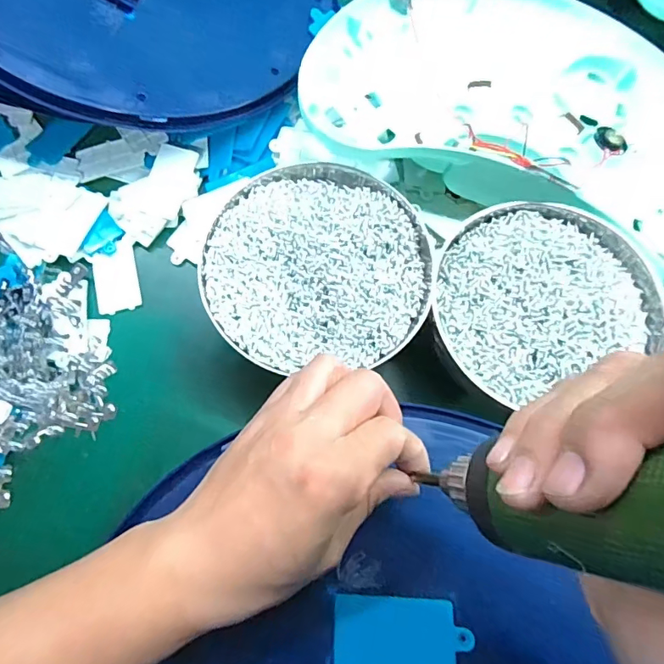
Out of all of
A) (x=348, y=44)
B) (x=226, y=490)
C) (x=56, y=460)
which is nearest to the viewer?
(x=226, y=490)

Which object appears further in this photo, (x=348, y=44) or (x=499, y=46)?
(x=499, y=46)

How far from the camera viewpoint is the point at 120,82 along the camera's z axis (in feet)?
1.074

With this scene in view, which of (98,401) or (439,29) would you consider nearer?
(98,401)

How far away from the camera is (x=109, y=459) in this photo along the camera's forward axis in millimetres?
327

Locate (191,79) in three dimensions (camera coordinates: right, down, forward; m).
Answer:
(-0.109, -0.194, 0.347)

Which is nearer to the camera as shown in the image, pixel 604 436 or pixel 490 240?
pixel 604 436

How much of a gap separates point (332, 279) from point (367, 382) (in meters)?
0.097

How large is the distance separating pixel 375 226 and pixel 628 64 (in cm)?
27.3

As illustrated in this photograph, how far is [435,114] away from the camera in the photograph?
369 millimetres

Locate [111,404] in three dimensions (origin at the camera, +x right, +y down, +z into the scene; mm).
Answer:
(-162, 53, 335)

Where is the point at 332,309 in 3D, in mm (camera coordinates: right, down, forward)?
(-2, -15, 309)

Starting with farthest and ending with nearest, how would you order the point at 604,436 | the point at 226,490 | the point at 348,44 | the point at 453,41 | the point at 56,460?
1. the point at 453,41
2. the point at 348,44
3. the point at 56,460
4. the point at 226,490
5. the point at 604,436

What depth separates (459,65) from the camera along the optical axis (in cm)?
39.3

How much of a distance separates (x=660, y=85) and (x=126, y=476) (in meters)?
0.512

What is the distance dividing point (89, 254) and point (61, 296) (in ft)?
0.127

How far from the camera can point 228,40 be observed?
1.182 feet

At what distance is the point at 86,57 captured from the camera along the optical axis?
1.062 ft

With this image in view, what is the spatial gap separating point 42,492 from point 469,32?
486mm

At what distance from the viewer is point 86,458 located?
325mm

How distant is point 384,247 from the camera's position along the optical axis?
32.1cm

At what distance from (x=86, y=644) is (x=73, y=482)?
172 millimetres

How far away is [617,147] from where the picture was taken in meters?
0.378
